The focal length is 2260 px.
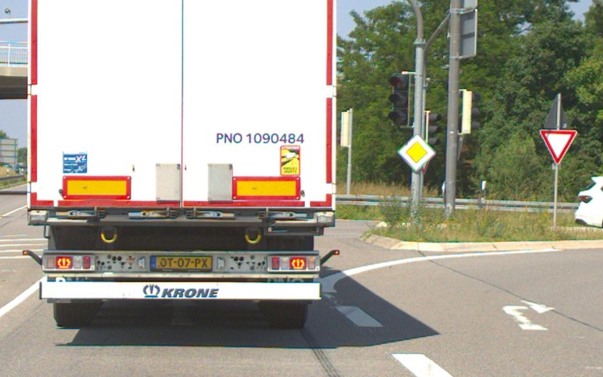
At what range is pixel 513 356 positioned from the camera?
18712 mm

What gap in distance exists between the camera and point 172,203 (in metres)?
18.4

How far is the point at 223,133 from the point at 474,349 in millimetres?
2872

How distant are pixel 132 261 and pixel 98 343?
6.20 ft

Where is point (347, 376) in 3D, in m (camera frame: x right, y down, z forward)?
(0.34, 1.37, 16.62)

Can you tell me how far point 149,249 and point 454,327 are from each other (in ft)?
11.0

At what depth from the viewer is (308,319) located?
21239 mm

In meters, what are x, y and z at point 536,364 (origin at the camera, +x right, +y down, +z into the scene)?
(1.87, 1.39, 18.06)

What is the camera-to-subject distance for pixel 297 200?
1847 centimetres

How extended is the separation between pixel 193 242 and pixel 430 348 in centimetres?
253

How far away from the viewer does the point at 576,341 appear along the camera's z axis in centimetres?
2025

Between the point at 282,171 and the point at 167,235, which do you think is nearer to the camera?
the point at 282,171

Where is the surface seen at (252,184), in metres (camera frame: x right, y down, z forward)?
(-0.40, -0.03, 18.53)

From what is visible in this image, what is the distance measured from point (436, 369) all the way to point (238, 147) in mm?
2596

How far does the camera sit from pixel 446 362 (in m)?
17.9

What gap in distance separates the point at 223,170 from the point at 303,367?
1.78 meters

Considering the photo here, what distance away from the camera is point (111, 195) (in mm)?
18434

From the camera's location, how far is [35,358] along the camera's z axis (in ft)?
58.8

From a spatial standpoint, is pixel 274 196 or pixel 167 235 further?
pixel 167 235

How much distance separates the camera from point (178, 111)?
61.8ft
